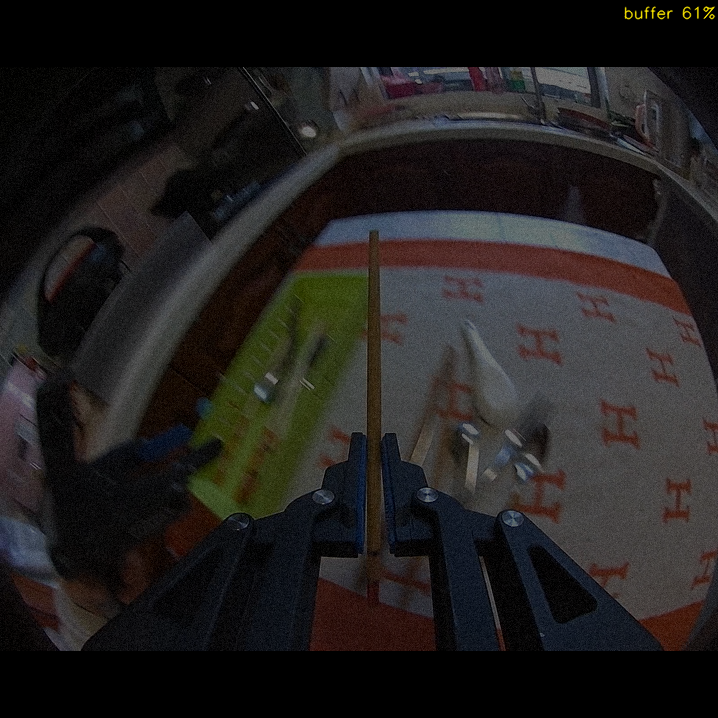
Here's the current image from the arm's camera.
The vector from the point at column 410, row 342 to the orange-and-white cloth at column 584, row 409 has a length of 19.5 cm.
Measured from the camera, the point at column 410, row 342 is 29.6 cm away.
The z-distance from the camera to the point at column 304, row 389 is 24.1 cm.
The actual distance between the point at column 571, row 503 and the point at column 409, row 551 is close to 19.0 cm.
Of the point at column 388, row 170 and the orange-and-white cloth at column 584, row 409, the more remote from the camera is the point at column 388, row 170.
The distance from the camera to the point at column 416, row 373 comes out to 27.4 cm.
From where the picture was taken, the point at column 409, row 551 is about 6.7 cm away.
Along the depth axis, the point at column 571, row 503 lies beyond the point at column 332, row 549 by 9.8 cm.
